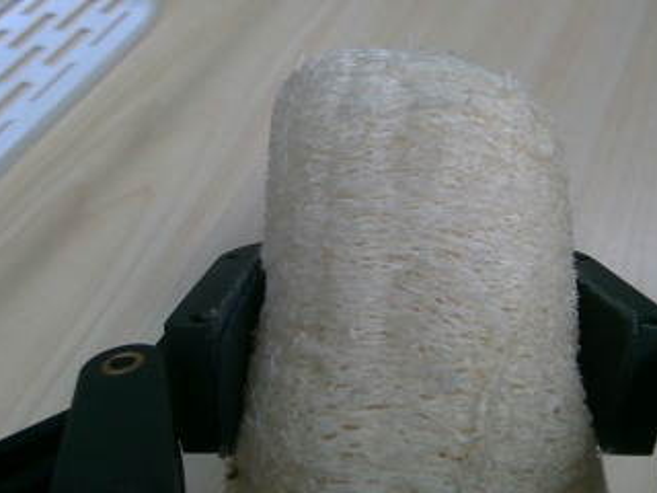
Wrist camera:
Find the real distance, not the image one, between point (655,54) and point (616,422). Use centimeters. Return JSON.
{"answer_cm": 17.9}
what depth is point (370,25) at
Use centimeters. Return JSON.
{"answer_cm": 18.4}
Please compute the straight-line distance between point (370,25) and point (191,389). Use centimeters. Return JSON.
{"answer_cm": 16.8}
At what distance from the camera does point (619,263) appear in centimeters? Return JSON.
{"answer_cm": 13.9}
